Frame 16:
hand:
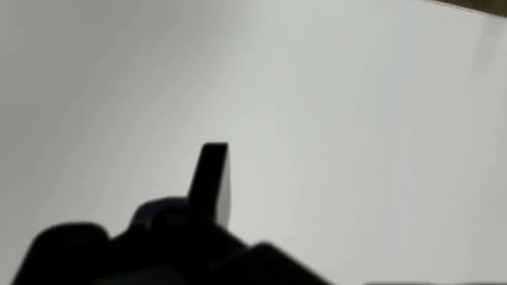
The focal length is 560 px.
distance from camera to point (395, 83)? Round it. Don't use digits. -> forty-nine centimetres
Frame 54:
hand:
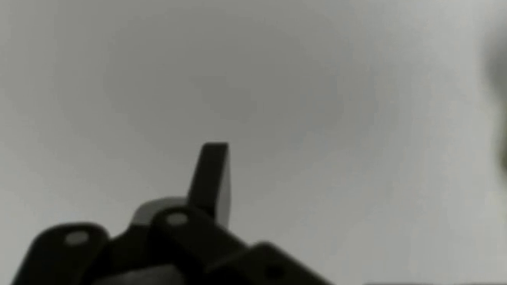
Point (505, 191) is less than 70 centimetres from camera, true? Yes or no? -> yes
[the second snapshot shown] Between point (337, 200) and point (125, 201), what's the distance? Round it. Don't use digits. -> sixteen centimetres
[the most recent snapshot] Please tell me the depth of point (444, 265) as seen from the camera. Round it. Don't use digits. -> forty-four centimetres
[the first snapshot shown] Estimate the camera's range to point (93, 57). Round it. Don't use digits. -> forty-five centimetres
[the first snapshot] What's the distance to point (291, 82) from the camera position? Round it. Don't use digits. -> forty-eight centimetres
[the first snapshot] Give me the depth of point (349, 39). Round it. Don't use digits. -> forty-eight centimetres
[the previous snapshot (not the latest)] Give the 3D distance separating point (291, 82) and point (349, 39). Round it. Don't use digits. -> six centimetres
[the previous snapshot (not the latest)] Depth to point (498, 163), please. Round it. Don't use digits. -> fifty-four centimetres
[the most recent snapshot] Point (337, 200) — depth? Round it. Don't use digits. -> forty-two centimetres
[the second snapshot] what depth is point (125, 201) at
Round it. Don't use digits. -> forty-three centimetres
